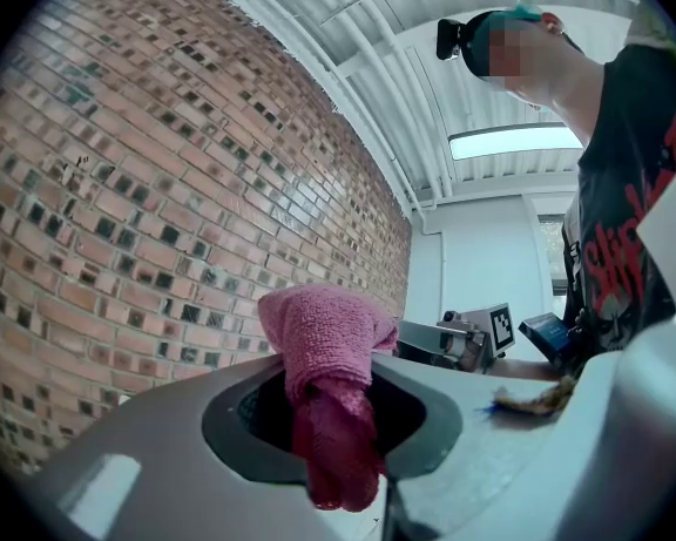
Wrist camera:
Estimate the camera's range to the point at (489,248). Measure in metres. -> 1.415
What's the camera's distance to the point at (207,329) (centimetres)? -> 46.8
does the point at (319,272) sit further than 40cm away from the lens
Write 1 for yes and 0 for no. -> 1
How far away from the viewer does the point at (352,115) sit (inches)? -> 41.7
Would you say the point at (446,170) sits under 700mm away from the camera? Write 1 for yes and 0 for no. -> 0
